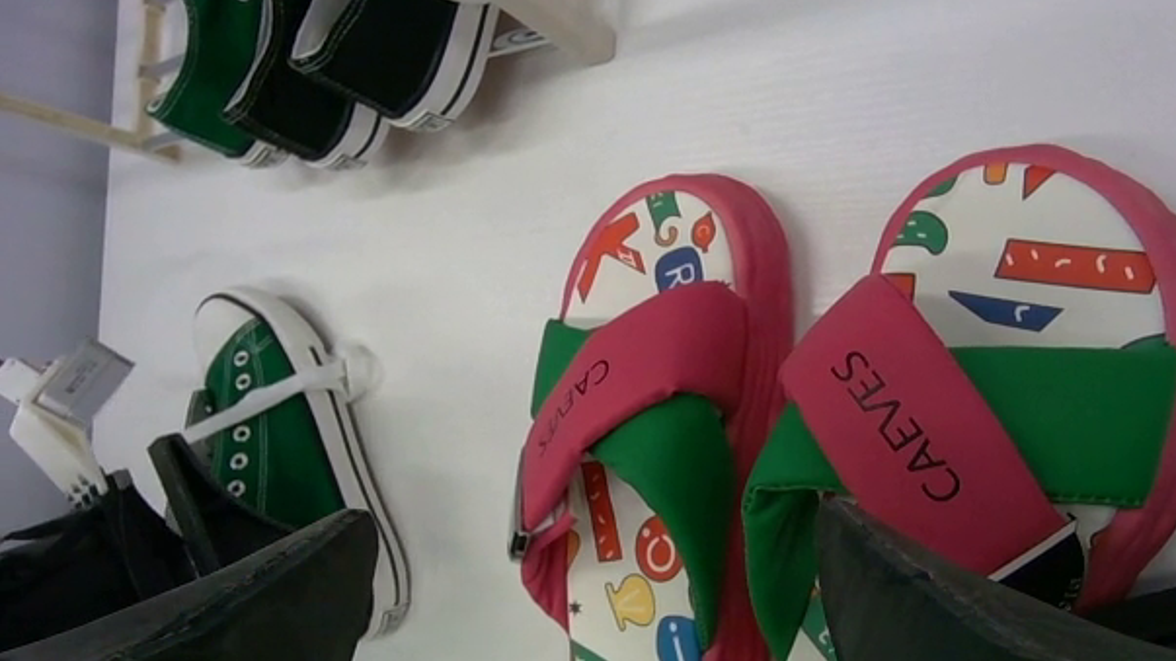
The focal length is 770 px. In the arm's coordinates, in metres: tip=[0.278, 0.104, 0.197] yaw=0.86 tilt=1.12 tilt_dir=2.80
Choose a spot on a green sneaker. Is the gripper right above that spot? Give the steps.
Green sneaker: pixel (272, 426)
Where the gripper would land: (793, 517)
Gap right in the image ~ -0.331 m
Gap up in the image ~ 0.055 m
Image right, in the arm's axes = (cos(yaw), sin(yaw)) = (cos(0.86), sin(0.86)) = (0.652, 0.758)
Image up, in the arm's axes = (-sin(yaw), cos(yaw)) = (-0.758, 0.652)
Move = gap right * image right + gap up * image up = -0.331 * (0.652, 0.758) + 0.055 * (-0.758, 0.652) = (-0.258, -0.215) m
Target = tip + move = (0.278, 0.104) + (-0.258, -0.215) = (0.020, -0.111) m
Length of the move = sqrt((-0.258)**2 + (-0.215)**2) = 0.336 m
Lined up (within 0.02 m)? 0.336 >= 0.02, so no
